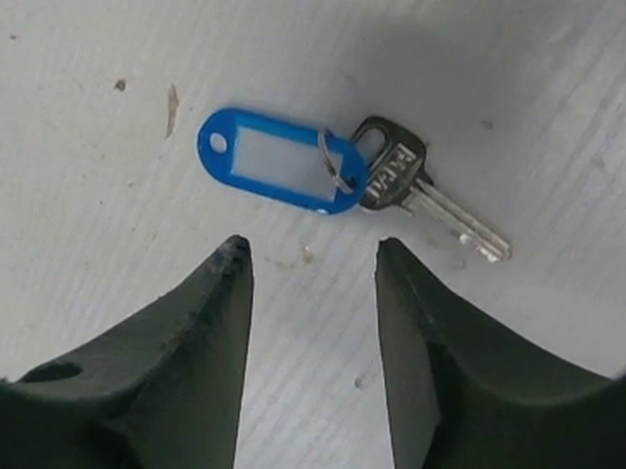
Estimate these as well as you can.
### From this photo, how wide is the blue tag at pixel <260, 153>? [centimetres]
2.2 cm

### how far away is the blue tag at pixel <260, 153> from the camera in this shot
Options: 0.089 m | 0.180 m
0.180 m

